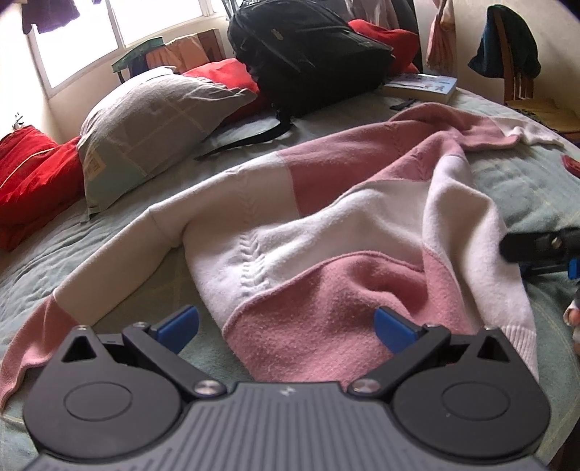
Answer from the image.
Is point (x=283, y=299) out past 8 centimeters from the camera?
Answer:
Yes
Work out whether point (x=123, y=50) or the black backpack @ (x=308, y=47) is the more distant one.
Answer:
Point (x=123, y=50)
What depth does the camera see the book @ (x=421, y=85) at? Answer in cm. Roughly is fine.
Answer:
59 centimeters
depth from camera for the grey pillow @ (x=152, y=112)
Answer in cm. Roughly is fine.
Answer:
50 centimeters
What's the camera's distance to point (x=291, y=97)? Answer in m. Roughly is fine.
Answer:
0.52 meters
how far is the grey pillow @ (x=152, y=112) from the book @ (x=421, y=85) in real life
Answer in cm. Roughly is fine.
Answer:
70 centimeters
